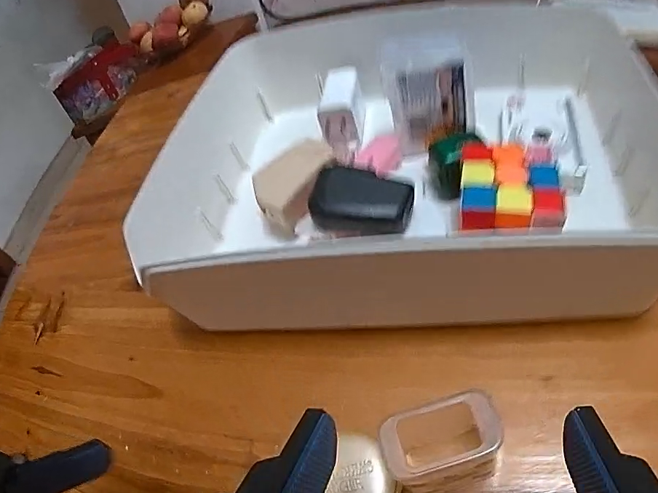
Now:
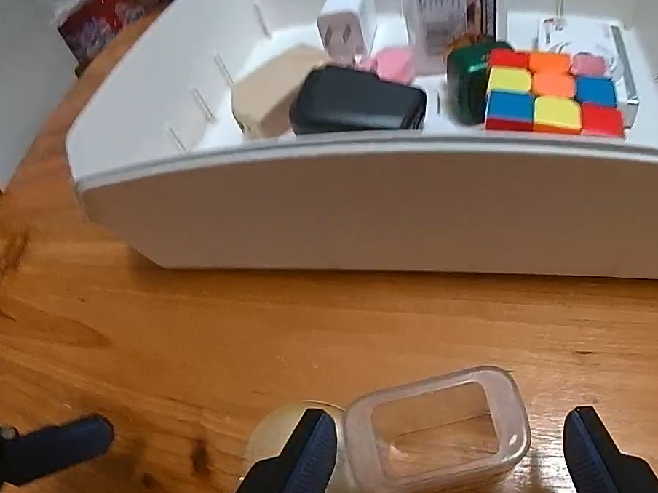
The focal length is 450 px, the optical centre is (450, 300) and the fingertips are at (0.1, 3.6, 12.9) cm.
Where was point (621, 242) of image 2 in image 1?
[568, 295]
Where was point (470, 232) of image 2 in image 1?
[455, 297]
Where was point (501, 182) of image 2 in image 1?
[473, 265]
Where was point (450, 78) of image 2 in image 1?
[431, 162]
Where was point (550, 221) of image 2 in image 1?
[513, 286]
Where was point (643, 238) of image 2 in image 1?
[584, 292]
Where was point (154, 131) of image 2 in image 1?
[189, 216]
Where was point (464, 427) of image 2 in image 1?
[458, 437]
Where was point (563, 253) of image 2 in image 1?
[526, 306]
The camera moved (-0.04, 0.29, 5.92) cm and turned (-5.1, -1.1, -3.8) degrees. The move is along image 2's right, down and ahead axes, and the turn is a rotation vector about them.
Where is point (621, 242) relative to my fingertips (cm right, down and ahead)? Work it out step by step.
Same point in image 1: (568, 295)
Lens distortion: too large to triangulate
Depth by eye ≈ 15.4 cm
Right of the camera ≈ 6.2 cm
Down from the camera ≈ -2.1 cm
Offset = (right, down, depth) - fingertips = (6.2, -2.1, 15.4) - (0.1, 3.6, 12.9) = (6.1, -5.7, 2.5) cm
Between the fingers? no
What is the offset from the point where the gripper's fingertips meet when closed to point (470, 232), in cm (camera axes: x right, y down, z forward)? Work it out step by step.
Same point in image 1: (455, 297)
Lens distortion: small
Corrected for the turn = (455, 297) rotated by (5.1, 1.1, 3.8) degrees = (465, 257)
Disparity in y = 257 - 232 = 25 px
Pixels from centre = 257 - 300 = -43 px
Depth = (focal length × move down - pixels from centre × move ahead) / disparity = (450 × 0.29 - (-43) × 5.92) / 25 = (130.5 - (-254.56)) / 25 = 385.06 / 25 = 15.4 cm
Right of the camera = (x - centre x) × depth / focal length = (470 - 450) × 15.4 / 450 = 0.7 cm
Down from the camera = (y - centre y) × depth / focal length = (232 - 300) × 15.4 / 450 = -2.3 cm
Offset = (right, down, depth) - fingertips = (0.7, -2.3, 15.4) - (0.1, 3.6, 12.9) = (0.6, -5.9, 2.5) cm
Between the fingers? no
